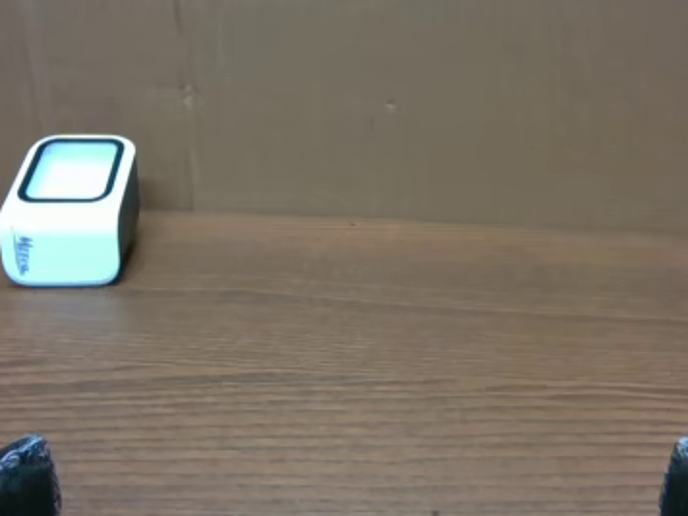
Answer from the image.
- Not the pixel distance, the real one: how far is the spot at pixel 10,105 from the spot at pixel 273,97?
Options: 0.259m | 0.424m | 0.158m | 0.696m
- 0.259m
- Not the pixel distance, the real one: how far is the spot at pixel 373,99 from the spot at pixel 530,273?
Options: 0.423m | 0.107m | 0.213m
- 0.213m
- Not the pixel distance, the real one: how far is the spot at pixel 182,58 from the spot at pixel 677,511?
Options: 2.131m | 0.882m | 1.371m | 0.568m
- 0.568m
- the camera and the spot at pixel 273,97 less than 0.2m apart?
Options: Yes | No
- No
- Depth reading at the spot at pixel 10,105?
Options: 0.608m | 1.185m
- 0.608m
- For the spot at pixel 545,317 and the spot at pixel 677,511, which is farther from the camera?
Options: the spot at pixel 545,317 | the spot at pixel 677,511
- the spot at pixel 545,317
- Depth of the spot at pixel 373,99 from the viewer?
Options: 0.372m | 0.580m
- 0.580m
- Tell me the distance from the viewpoint to the spot at pixel 182,58.
Options: 0.575m | 0.300m
- 0.575m
